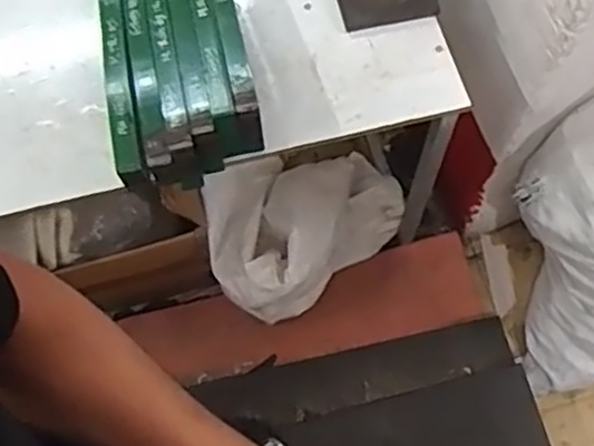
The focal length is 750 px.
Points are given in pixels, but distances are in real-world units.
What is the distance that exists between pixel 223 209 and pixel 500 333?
680 millimetres

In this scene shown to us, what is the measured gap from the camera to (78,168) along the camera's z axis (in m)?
1.146

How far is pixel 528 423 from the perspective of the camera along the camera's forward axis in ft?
5.097

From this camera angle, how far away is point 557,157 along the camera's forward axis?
133.6 cm

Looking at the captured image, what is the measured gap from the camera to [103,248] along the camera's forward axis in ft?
5.302

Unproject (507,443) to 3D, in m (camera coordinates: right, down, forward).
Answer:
(0.446, 0.467, 1.546)

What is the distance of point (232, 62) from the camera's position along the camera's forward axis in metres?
1.086

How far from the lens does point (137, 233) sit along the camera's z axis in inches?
64.97

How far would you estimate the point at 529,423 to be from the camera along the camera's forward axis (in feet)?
5.095

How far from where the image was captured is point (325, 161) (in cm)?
178.7

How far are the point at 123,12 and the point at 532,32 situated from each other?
25.53 inches

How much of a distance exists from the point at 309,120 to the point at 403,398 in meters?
0.737

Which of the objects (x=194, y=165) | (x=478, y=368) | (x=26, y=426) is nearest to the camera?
(x=26, y=426)

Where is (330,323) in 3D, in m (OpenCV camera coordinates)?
(0.077, 0.230, 1.697)

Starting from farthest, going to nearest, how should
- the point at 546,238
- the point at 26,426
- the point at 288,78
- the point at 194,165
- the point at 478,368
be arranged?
the point at 478,368 > the point at 546,238 > the point at 288,78 > the point at 194,165 > the point at 26,426

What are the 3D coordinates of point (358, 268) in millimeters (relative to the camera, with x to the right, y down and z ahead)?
(144, 106, 1739)

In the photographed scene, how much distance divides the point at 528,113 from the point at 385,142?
651 mm

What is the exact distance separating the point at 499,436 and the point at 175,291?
809 mm

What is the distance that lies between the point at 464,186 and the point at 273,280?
0.511 m

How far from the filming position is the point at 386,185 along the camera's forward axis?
169.6cm

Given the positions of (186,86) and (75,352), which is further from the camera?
(186,86)

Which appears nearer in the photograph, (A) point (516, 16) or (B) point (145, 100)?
(B) point (145, 100)

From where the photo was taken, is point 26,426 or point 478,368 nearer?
point 26,426
